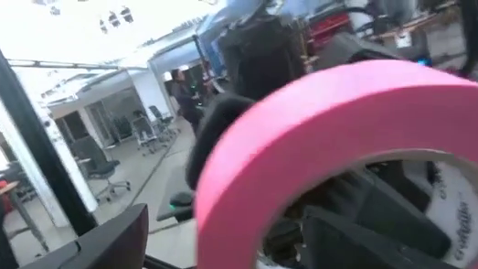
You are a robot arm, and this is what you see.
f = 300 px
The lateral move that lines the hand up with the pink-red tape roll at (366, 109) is 3.0 cm to the right.
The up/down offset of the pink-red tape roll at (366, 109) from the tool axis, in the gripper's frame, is 4.3 cm up.
